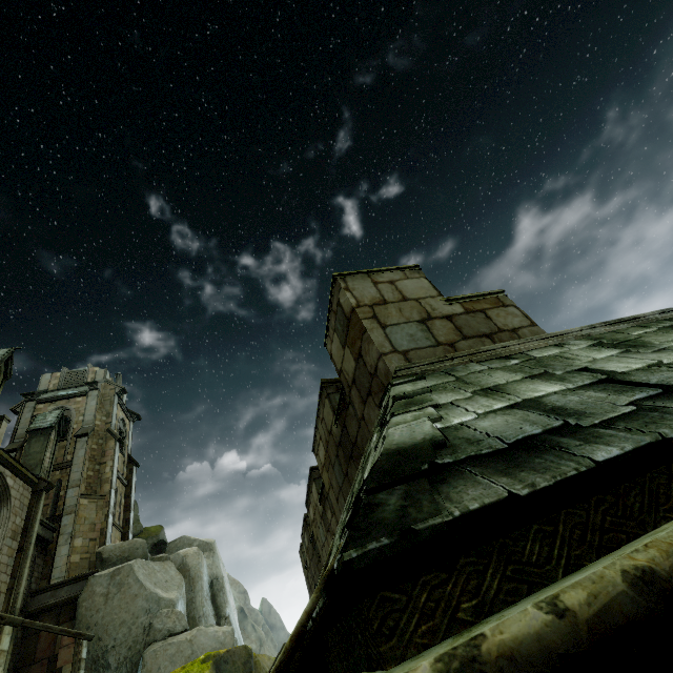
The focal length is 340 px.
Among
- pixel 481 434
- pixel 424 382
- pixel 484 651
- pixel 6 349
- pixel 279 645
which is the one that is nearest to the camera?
pixel 484 651

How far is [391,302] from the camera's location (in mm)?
4238

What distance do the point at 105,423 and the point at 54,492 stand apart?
5.57 metres

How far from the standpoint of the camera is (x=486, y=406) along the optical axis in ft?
7.13

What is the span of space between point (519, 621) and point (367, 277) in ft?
13.4

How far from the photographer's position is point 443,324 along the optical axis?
4.04 m

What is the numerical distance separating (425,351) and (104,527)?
26386mm

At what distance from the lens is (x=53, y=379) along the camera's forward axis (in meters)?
28.4

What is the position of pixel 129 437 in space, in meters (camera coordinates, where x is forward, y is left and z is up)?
(29.98, 18.41, -9.04)

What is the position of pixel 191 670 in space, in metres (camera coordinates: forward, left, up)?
(11.54, 4.96, -11.45)

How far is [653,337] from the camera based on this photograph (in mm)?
3377

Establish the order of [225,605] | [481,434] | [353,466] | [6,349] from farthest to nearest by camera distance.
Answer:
[225,605]
[6,349]
[353,466]
[481,434]

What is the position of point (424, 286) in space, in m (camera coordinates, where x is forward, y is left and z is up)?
(4.57, -1.19, 0.68)

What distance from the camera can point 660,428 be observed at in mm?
1503

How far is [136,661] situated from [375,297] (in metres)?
21.7

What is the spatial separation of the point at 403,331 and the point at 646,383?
2.12 meters

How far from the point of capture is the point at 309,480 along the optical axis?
355 inches

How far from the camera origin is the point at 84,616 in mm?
16797

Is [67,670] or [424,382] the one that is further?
[67,670]

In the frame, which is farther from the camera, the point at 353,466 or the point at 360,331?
the point at 353,466

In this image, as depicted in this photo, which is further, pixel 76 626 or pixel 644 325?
pixel 76 626

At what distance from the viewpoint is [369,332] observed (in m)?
3.79

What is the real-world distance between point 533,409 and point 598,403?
35 cm
